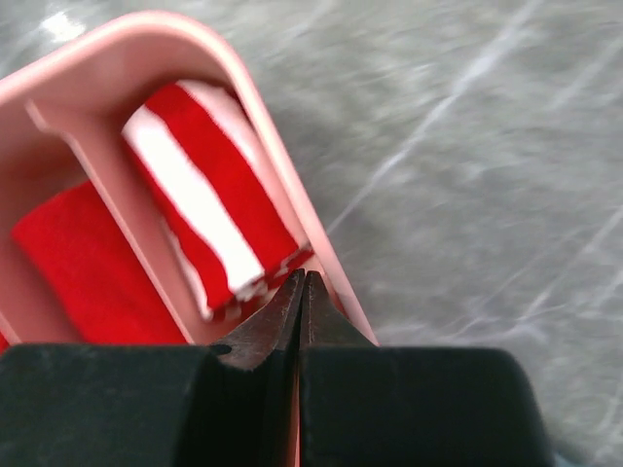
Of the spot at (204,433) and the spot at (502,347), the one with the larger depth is the spot at (502,347).
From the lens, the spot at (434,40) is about 18.3 centimetres away.
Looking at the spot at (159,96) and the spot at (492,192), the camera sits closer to the spot at (159,96).
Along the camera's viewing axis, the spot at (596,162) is 19.7 centimetres out.
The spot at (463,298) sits 21.2 centimetres from the camera.
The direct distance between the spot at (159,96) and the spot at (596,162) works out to 21.1 centimetres.
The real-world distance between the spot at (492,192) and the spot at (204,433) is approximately 19.7 centimetres.
